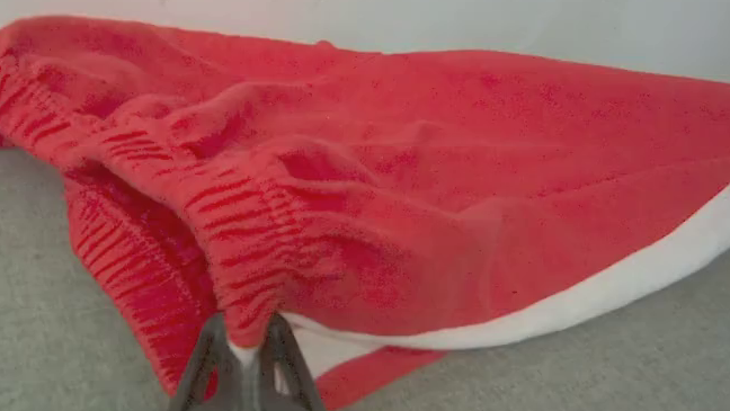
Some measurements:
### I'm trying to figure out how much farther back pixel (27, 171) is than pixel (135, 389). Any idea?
Just about 47 millimetres.

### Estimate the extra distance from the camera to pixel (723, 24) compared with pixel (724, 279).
by 401 millimetres

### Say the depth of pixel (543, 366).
Roughly 191 millimetres.

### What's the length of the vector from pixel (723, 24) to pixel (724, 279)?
They're about 506 millimetres apart.

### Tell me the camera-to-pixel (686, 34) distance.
658 millimetres from the camera.

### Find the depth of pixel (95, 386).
I'd say 124 millimetres.

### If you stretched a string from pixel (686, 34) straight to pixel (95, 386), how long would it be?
Somewhere around 700 millimetres.

